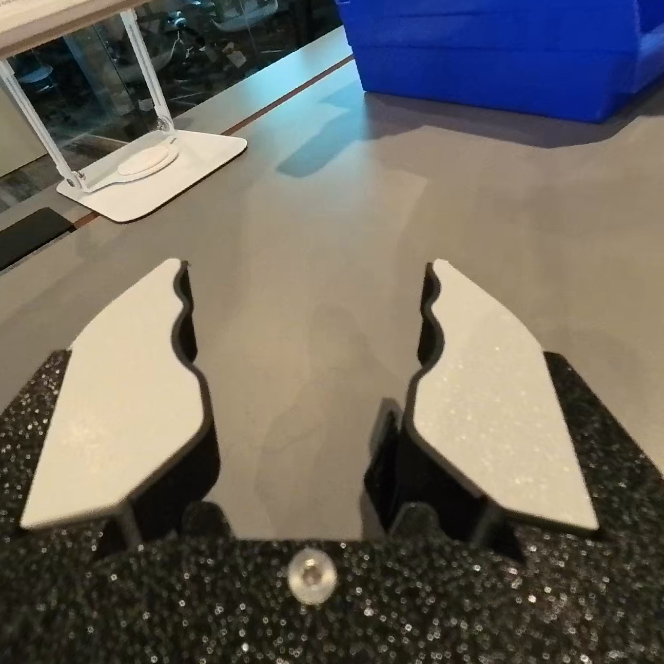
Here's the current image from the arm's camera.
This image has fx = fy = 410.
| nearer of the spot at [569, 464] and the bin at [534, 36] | the spot at [569, 464] |
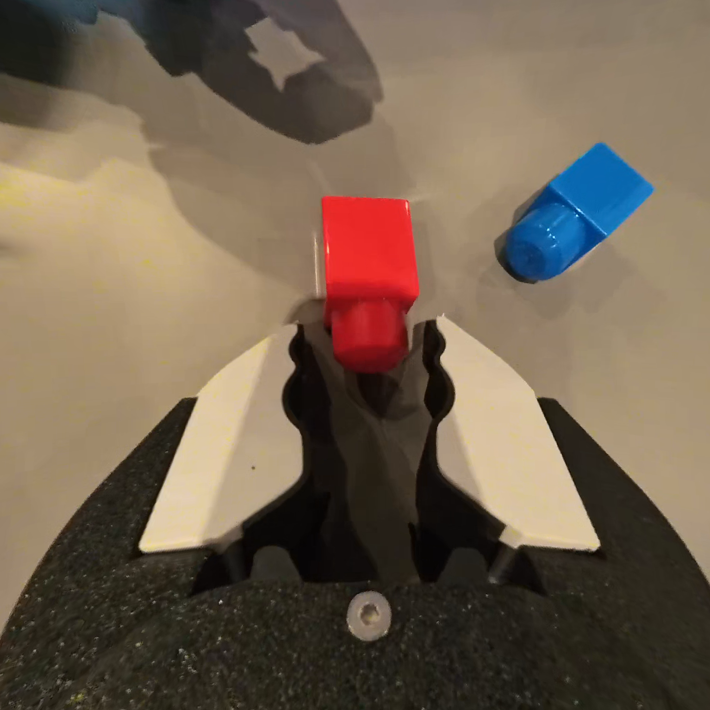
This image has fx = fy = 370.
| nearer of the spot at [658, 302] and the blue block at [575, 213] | the blue block at [575, 213] |
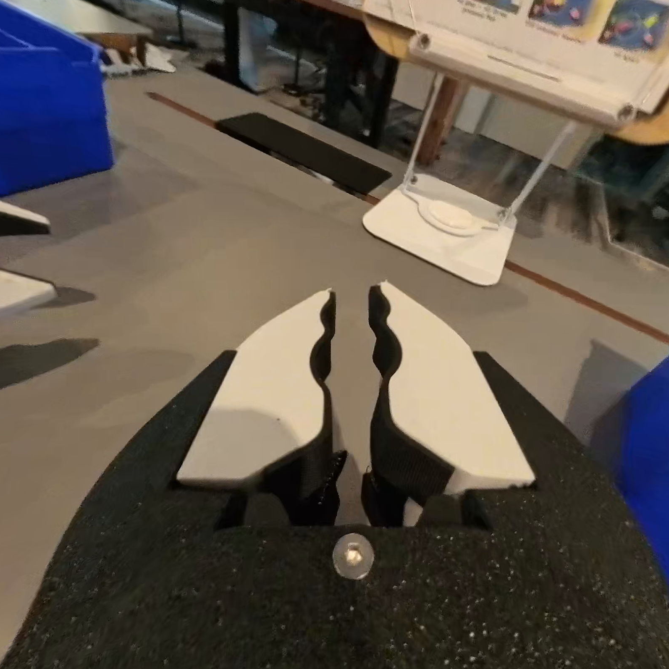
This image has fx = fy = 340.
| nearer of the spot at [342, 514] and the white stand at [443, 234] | the spot at [342, 514] |
